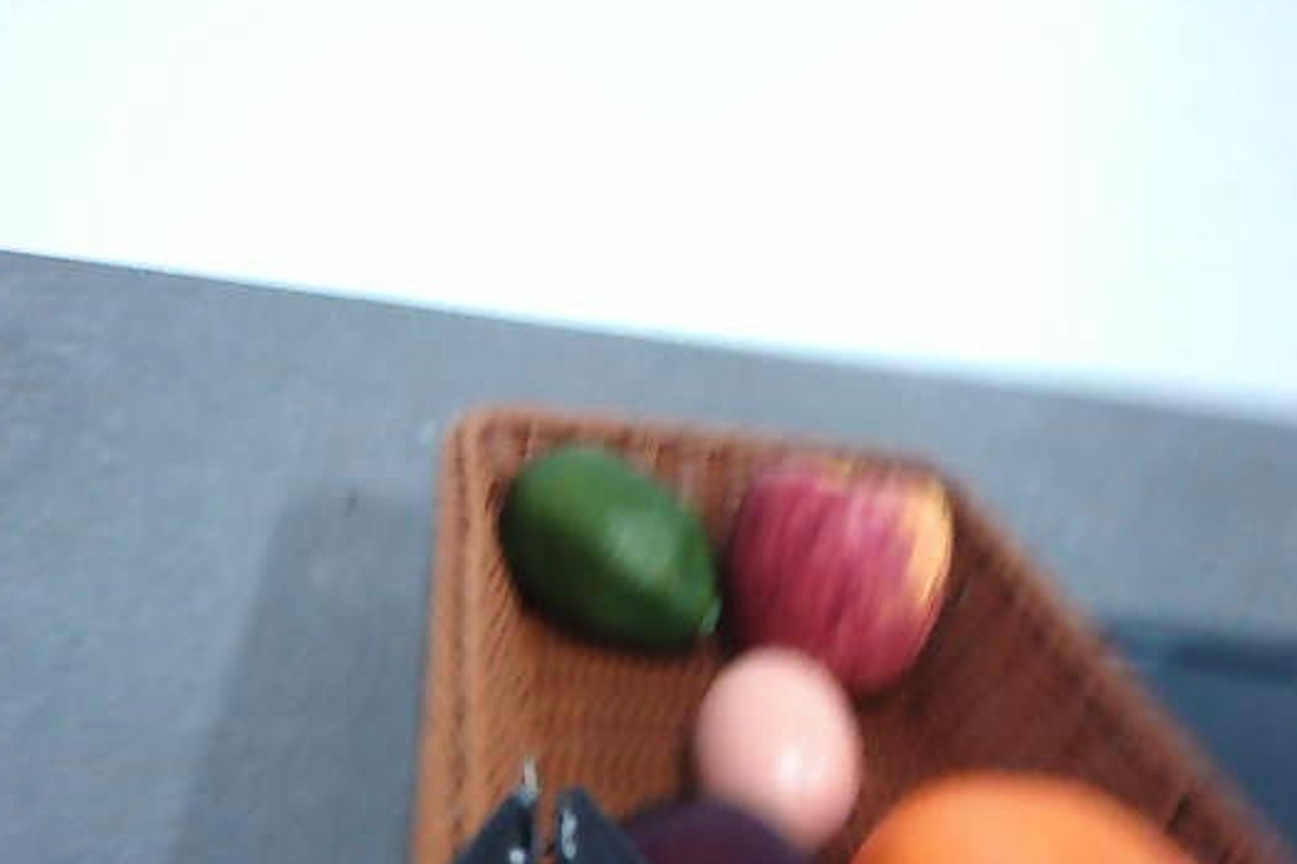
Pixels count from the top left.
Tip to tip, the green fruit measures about 8.1 centimetres.
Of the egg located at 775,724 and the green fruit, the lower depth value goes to the egg.
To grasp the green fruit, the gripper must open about 5.5 centimetres.
